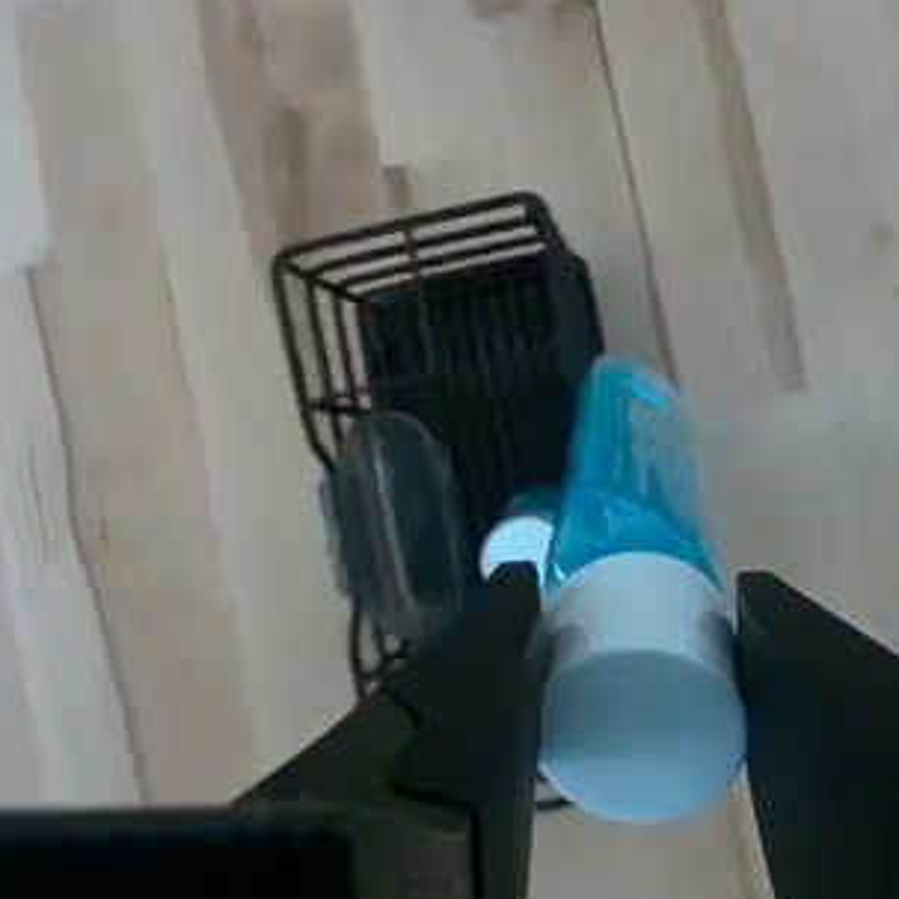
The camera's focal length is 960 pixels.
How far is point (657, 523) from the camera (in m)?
0.11
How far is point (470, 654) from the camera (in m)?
0.08
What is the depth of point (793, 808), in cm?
8.0
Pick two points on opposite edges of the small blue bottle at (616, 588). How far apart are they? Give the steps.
Actual size ≈ 1.9 cm
Edges: (547, 587), (722, 590)
Apparent size = √((722 − 547)² + (590 − 587)²) = 175 px
